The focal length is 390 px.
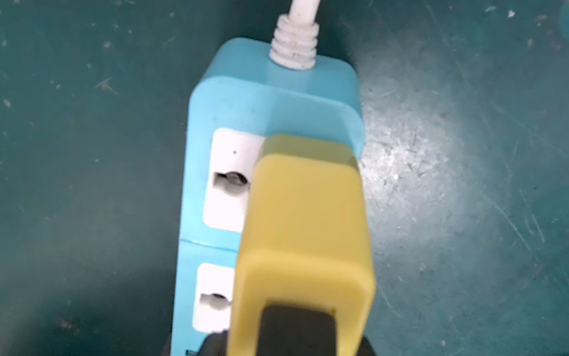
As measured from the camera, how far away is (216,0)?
12.2 centimetres

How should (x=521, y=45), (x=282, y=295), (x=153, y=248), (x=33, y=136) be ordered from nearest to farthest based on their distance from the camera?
(x=282, y=295)
(x=521, y=45)
(x=33, y=136)
(x=153, y=248)

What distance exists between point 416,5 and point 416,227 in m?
0.08

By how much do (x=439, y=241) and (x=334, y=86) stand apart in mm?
91

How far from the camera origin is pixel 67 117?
0.488ft

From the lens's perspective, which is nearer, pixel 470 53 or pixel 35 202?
pixel 470 53

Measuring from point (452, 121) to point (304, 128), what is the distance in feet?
0.21

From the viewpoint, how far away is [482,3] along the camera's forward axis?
0.12m

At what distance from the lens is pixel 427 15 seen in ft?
0.39

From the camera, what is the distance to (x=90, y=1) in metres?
0.12

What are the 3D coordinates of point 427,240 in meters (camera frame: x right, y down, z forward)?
(0.058, 0.023, 0.165)

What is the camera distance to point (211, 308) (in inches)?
5.12

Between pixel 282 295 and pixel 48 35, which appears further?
pixel 48 35

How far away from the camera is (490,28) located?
120mm

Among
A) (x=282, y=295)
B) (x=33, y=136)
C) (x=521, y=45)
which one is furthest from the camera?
(x=33, y=136)

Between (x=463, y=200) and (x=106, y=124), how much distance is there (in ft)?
0.46

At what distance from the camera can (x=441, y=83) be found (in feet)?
0.43

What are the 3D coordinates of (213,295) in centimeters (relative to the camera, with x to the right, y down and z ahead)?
(-2.4, 3.5, 13.3)

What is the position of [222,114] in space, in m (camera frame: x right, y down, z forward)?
(-0.016, -0.016, 0.099)

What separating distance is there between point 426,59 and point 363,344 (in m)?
0.08

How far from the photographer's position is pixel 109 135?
15.1 cm

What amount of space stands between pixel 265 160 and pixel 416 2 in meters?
0.07

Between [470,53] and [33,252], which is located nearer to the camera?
[470,53]
